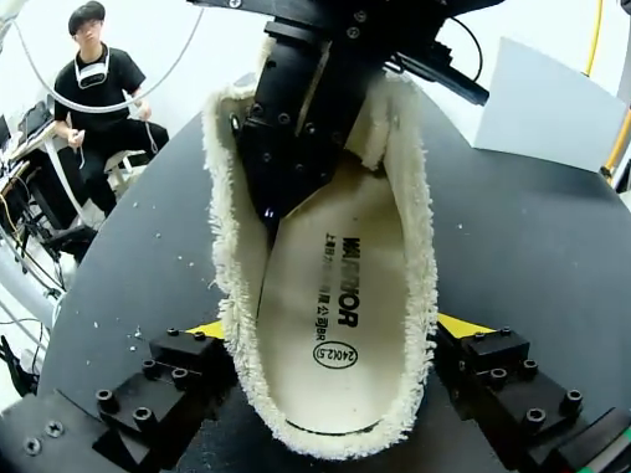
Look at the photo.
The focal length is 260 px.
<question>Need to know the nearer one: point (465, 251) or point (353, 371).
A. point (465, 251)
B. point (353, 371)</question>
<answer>B. point (353, 371)</answer>
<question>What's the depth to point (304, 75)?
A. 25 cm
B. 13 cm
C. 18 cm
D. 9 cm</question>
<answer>D. 9 cm</answer>
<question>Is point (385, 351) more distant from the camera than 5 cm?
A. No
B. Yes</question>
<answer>B. Yes</answer>
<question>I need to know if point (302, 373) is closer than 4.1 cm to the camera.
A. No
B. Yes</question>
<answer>A. No</answer>
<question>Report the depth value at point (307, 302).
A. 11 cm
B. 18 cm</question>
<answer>A. 11 cm</answer>
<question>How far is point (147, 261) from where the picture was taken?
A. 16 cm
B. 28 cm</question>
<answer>A. 16 cm</answer>
